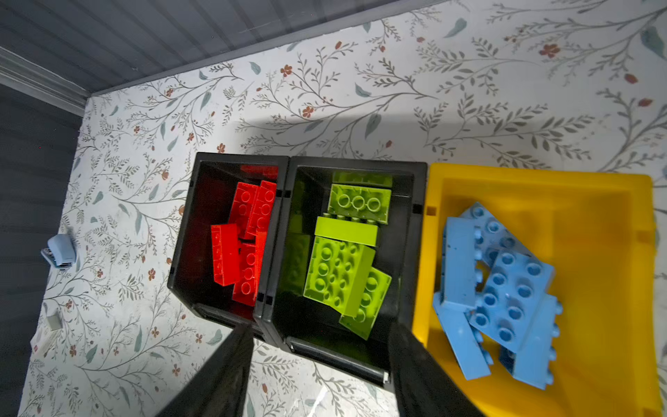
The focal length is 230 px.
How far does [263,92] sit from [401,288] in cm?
31.3

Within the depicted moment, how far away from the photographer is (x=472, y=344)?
0.185 metres

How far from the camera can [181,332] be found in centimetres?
32.4

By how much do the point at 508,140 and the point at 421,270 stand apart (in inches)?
6.60

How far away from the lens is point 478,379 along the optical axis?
0.191 m

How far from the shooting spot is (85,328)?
387 mm

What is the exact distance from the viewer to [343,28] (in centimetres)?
32.9

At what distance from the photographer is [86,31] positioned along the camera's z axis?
38.0cm

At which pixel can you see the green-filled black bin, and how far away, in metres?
(357, 164), 0.198 metres

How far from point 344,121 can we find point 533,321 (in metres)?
0.252

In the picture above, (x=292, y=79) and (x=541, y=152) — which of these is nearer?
(x=541, y=152)

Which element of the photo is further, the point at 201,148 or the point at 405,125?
the point at 201,148

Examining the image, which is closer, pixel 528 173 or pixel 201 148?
pixel 528 173

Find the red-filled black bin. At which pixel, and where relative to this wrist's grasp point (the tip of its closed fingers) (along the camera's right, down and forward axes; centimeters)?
(238, 159), offset (-8.9, -9.4, 14.7)

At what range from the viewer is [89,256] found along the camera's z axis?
1.363 feet

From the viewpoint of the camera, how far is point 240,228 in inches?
11.25

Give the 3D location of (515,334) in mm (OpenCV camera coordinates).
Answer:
(137, 87, 166)

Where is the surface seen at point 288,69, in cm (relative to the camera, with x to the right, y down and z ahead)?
(-5.0, -18.3, 33.9)

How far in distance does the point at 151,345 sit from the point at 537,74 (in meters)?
0.565
